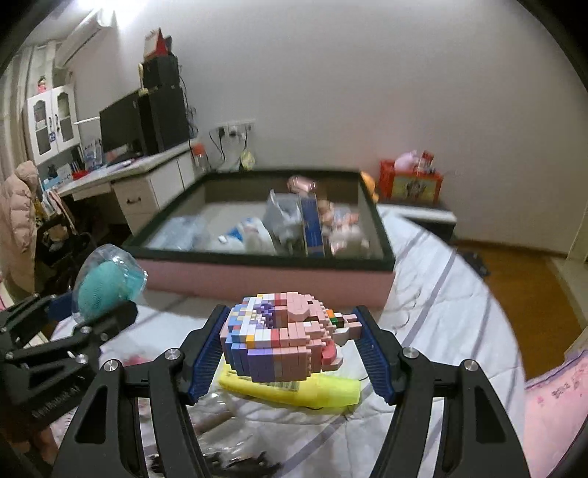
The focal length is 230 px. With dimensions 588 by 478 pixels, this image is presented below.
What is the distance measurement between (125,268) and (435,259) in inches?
12.40

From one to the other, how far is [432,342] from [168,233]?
0.316m

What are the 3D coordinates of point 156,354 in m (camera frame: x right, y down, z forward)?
(-0.119, 0.092, 0.164)

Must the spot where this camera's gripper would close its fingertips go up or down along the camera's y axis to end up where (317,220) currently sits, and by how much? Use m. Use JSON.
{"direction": "up", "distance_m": 0.071}

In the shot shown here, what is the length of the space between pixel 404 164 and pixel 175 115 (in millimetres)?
1270

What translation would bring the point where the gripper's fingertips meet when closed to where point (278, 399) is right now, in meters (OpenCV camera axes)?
(-0.008, 0.065, 0.004)

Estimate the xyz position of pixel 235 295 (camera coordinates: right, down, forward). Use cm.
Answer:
(-5.2, 4.1, 21.0)

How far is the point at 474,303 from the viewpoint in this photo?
17.8cm

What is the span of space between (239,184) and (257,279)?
24.1cm

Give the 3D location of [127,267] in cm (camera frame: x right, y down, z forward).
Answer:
(-11.1, 1.0, 12.7)

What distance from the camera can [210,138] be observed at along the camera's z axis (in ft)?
4.008

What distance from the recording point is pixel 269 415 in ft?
0.418

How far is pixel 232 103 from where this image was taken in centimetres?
107.8

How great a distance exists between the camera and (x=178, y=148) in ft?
3.410

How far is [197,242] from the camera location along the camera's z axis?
10.18 inches

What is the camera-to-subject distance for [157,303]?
214mm

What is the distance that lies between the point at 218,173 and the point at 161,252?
9.01 inches

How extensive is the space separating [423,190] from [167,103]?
1.444 m

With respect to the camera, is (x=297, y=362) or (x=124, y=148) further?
(x=124, y=148)

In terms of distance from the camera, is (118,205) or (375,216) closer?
(375,216)

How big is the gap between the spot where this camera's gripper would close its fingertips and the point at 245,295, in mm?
91

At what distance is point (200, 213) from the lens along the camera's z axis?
364 mm

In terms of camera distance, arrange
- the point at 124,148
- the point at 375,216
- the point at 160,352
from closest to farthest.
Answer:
the point at 160,352 < the point at 375,216 < the point at 124,148

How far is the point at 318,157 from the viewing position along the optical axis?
121.7 cm

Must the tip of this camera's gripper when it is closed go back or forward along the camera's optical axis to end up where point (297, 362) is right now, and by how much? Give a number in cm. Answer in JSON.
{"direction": "back", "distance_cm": 5.3}

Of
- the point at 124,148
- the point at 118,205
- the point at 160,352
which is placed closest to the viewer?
the point at 160,352
